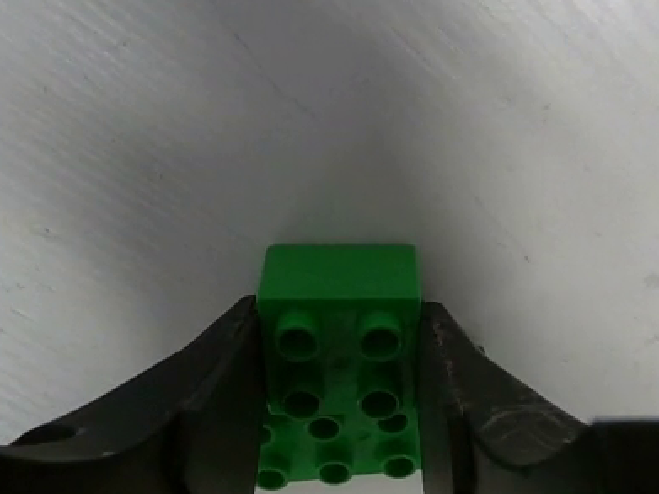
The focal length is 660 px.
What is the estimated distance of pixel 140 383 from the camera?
0.315ft

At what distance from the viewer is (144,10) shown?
0.389 feet

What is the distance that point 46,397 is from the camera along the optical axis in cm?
17.0

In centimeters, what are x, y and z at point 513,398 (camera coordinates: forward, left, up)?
(8.8, -2.5, -2.0)

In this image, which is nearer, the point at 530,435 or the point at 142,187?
the point at 530,435

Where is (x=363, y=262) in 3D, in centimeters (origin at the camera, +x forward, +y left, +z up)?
(13.8, -0.7, -0.3)

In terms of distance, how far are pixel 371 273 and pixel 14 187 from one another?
75mm

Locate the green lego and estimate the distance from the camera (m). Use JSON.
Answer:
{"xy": [339, 319], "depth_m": 0.132}

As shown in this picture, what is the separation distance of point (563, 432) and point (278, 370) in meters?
0.076

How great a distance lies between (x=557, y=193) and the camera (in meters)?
0.135

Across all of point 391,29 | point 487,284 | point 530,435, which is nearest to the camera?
point 530,435

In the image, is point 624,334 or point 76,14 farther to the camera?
point 624,334

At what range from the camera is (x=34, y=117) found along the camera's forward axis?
0.130 m

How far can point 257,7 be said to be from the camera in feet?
0.385

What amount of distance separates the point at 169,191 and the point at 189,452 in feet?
0.226

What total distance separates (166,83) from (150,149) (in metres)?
0.014

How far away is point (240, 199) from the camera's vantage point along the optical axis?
0.138 m

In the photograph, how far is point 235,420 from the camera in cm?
10.7
